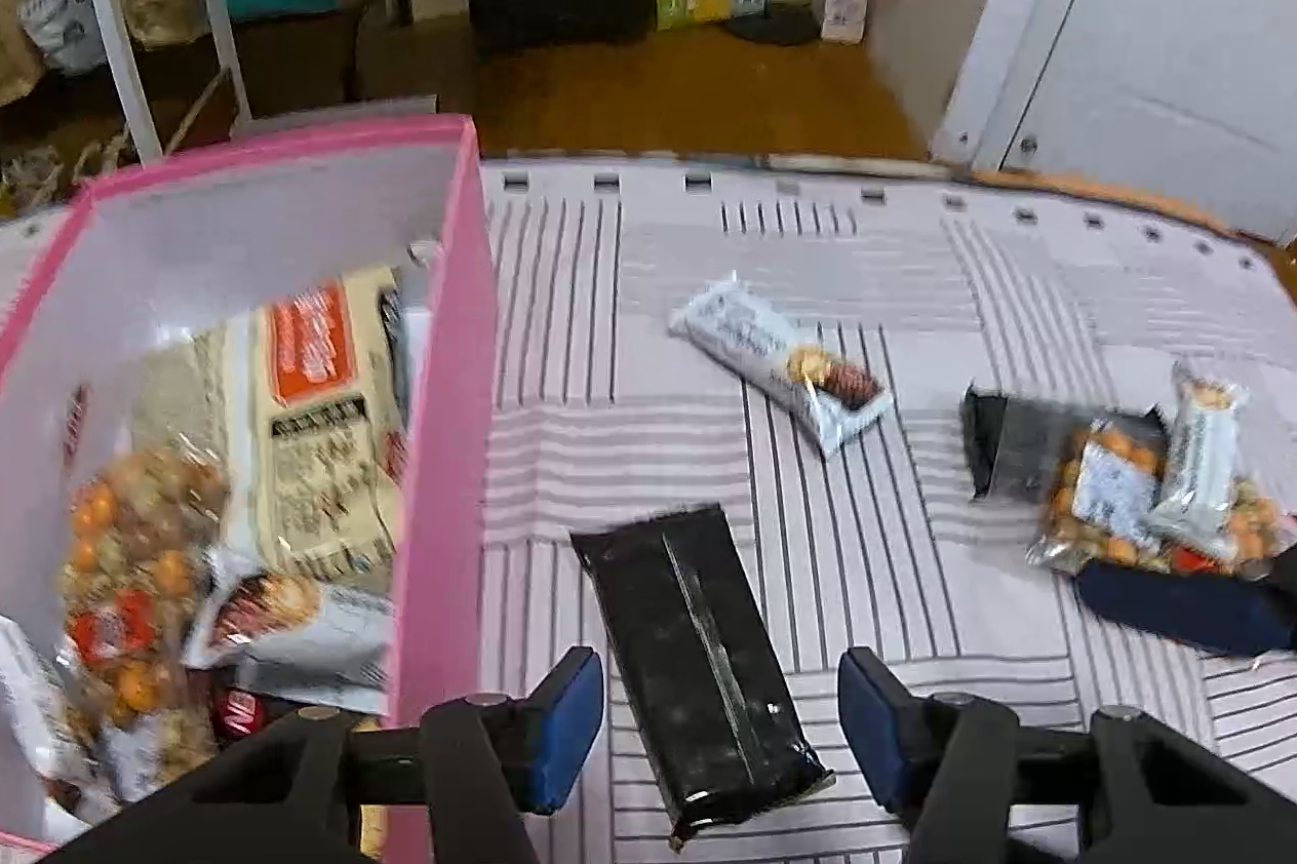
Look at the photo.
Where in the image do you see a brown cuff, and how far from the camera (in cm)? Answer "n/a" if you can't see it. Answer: n/a
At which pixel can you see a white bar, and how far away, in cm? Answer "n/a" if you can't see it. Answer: [783, 360], 33.2 centimetres
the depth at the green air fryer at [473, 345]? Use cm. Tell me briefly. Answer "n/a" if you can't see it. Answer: n/a
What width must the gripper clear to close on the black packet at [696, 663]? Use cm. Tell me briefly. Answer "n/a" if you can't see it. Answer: Measured across, the black packet at [696, 663] comes to 5.5 centimetres.
